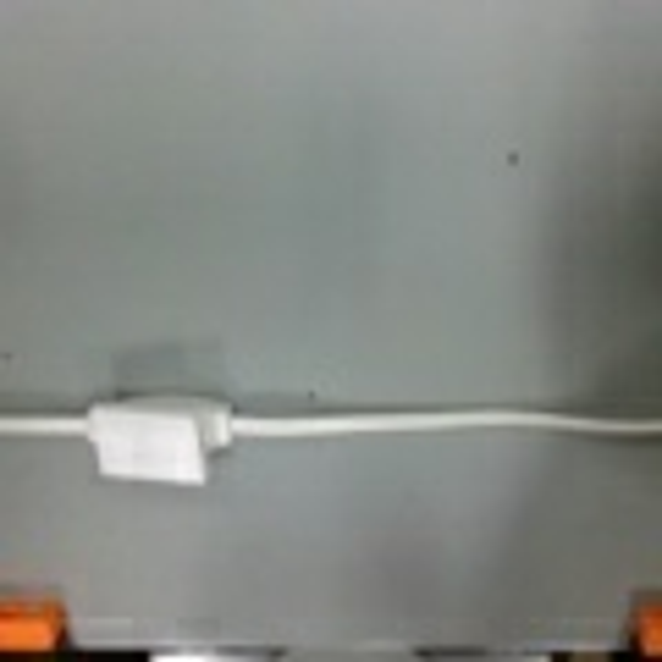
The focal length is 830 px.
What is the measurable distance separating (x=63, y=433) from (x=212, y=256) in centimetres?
10.2

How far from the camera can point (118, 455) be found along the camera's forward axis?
0.33 m

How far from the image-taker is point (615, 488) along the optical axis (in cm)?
36.1

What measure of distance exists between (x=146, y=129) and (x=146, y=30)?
0.03 m

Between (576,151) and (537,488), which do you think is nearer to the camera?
(576,151)

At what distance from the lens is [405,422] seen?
1.126ft

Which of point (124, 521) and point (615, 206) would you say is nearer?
point (615, 206)

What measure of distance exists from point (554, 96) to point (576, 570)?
206mm

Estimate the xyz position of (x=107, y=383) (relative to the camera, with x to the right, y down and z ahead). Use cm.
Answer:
(-10.2, 1.1, 34.3)

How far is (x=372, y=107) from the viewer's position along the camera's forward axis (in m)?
0.30

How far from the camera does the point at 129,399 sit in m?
0.34

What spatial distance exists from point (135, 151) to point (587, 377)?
196mm

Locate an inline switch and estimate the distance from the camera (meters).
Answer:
(151, 438), 0.326 meters

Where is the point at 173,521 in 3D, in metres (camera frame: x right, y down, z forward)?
(-0.081, 0.073, 0.370)

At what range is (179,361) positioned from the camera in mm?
339

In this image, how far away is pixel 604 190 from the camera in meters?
0.31

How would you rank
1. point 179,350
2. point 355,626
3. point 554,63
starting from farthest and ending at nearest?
1. point 355,626
2. point 179,350
3. point 554,63

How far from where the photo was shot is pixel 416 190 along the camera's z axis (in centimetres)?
31.2
